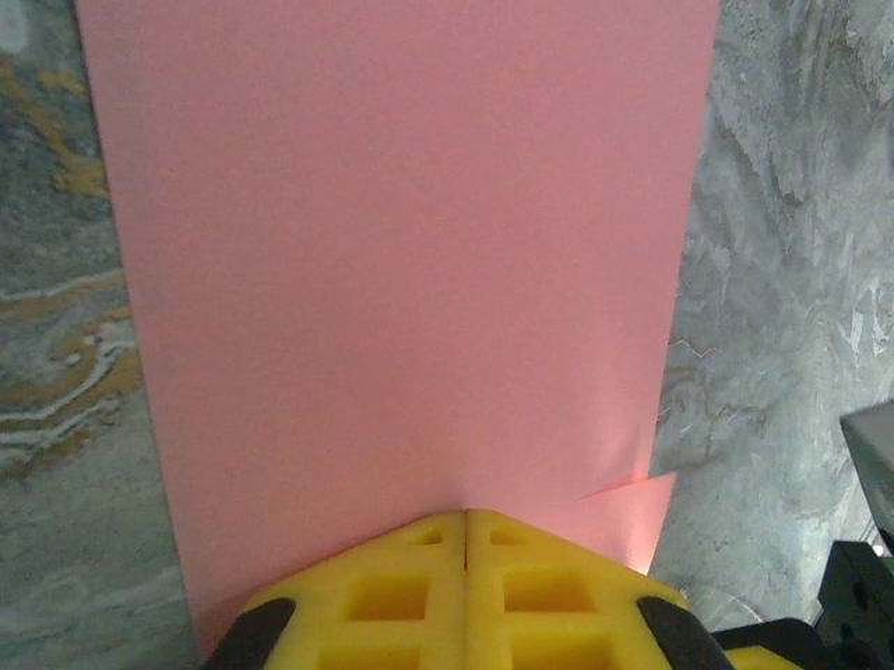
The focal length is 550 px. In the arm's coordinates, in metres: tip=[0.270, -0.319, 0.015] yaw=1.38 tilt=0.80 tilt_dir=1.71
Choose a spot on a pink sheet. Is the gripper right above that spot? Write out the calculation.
Pink sheet: at (407, 251)
Where the gripper would land: (452, 536)
Error right in the picture ≈ -0.009 m
Error up in the picture ≈ 0.049 m
Picture right, in the arm's axes = (cos(yaw), sin(yaw)) = (cos(1.38), sin(1.38)) = (0.190, 0.982)
Picture up, in the arm's axes = (-sin(yaw), cos(yaw)) = (-0.982, 0.190)
Move = error right × picture right + error up × picture up = -0.009 × (0.190, 0.982) + 0.049 × (-0.982, 0.190) = (-0.050, 0.000) m
Target = tip + move = (0.270, -0.319) + (-0.050, 0.000) = (0.220, -0.319) m
Length of the move = √((-0.050)² + 0.000²) = 0.050 m
Lined up (within 0.02 m)? 0.050 ≥ 0.02, so no
